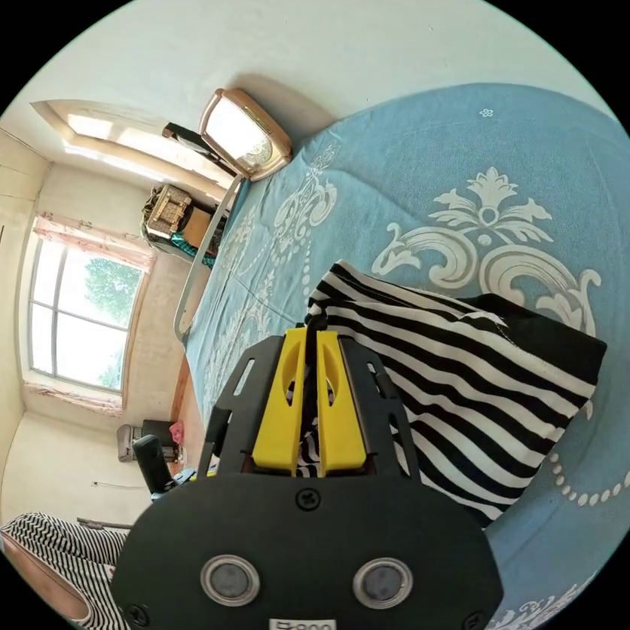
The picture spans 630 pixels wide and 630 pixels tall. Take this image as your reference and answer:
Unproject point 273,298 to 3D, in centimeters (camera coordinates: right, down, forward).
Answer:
(-10.6, -4.4, 52.6)

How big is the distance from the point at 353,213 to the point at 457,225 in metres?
0.207

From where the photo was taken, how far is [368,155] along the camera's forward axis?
1.322ft

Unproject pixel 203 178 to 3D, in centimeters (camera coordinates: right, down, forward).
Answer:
(-121.8, -155.8, 190.2)

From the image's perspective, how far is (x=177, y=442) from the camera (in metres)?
3.108

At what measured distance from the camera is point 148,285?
2969mm

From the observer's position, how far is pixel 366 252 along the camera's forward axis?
33.9cm

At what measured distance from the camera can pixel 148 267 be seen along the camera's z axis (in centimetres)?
284.0

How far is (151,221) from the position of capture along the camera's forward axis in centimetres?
199.8

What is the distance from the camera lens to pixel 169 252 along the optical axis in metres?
2.538

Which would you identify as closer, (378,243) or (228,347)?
(378,243)

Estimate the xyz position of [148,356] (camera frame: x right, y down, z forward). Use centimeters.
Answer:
(-321.3, 73.7, 325.5)

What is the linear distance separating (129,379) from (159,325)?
4.399ft

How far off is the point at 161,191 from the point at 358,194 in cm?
296.9

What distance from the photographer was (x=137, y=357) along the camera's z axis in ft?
10.228

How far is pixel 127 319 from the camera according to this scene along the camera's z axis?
301.1 centimetres

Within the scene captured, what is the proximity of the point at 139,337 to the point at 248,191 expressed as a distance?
3662 mm

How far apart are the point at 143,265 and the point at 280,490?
13.279 feet

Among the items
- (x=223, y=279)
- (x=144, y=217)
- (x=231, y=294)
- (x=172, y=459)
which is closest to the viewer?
(x=231, y=294)

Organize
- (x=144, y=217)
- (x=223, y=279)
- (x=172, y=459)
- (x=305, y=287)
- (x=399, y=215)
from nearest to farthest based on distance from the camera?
(x=399, y=215) < (x=305, y=287) < (x=223, y=279) < (x=144, y=217) < (x=172, y=459)

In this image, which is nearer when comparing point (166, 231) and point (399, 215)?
point (399, 215)

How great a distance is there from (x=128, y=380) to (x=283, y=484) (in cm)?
489.3

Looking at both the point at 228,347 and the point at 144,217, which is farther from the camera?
the point at 144,217
